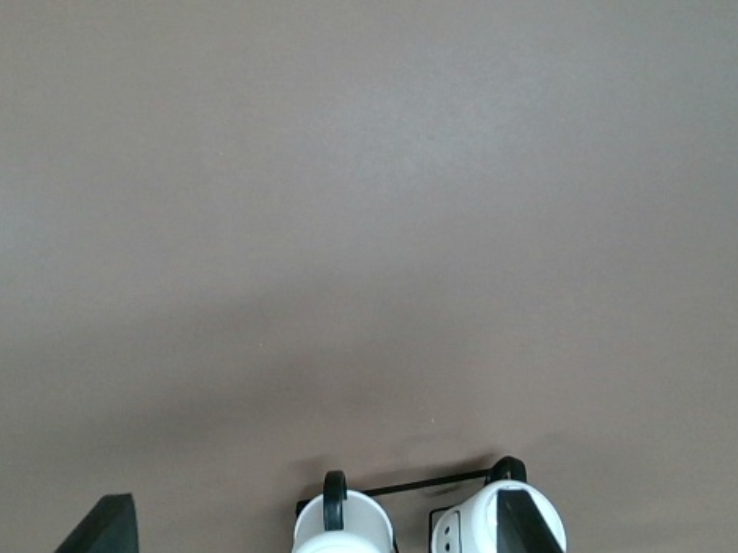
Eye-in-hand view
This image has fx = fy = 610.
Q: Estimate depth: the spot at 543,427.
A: approx. 63.5 cm
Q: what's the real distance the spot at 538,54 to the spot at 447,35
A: approx. 8.9 cm
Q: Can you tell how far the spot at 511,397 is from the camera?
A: approx. 63.0 cm
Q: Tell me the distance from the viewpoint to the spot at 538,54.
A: approx. 58.2 cm
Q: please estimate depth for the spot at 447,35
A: approx. 57.9 cm
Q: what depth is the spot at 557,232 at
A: approx. 60.7 cm
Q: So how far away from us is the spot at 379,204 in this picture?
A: approx. 60.0 cm
